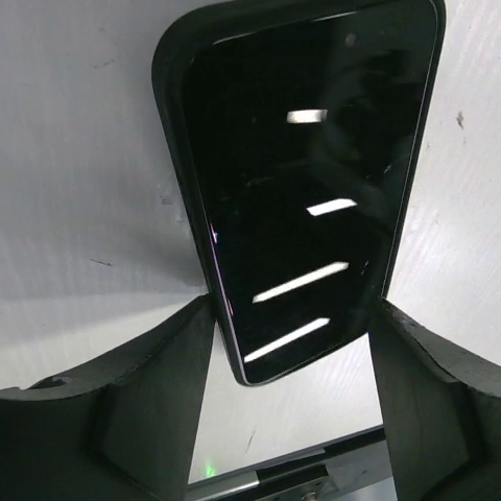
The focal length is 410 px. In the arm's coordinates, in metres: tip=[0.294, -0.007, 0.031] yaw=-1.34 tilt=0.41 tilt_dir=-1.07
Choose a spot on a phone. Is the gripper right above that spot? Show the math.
Phone: at (291, 103)
Going straight down, the gripper lands at: (286, 294)
Gap right in the picture ≈ 0.003 m
Gap up in the picture ≈ 0.073 m
Picture right, in the arm's axes = (cos(yaw), sin(yaw)) = (cos(-1.34), sin(-1.34)) = (0.229, -0.973)
Picture up, in the arm's axes = (-sin(yaw), cos(yaw)) = (0.973, 0.229)
Move = gap right × picture right + gap up × picture up = 0.003 × (0.229, -0.973) + 0.073 × (0.973, 0.229) = (0.072, 0.014) m
Goal = tip + move = (0.294, -0.007) + (0.072, 0.014) = (0.366, 0.007) m
Length of the move = √(0.072² + 0.014²) = 0.073 m
Lined up (within 0.02 m)? 0.073 ≥ 0.02, so no
